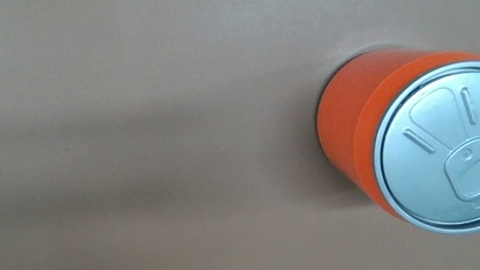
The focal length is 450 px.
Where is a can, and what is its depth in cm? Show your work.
Position in the image: (443, 135)
Edges: (397, 216), (471, 53)
Size in pixels = sqrt((471 - 397)**2 + (216 - 53)**2) = 179 px
Actual size ~ 16.5 cm
Distance from the camera = focal length * actual size / size in pixels = 450 * 16.5 / 179 = 41.5 cm
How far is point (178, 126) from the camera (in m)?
0.62
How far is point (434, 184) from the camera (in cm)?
42.4
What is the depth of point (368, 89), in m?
0.46
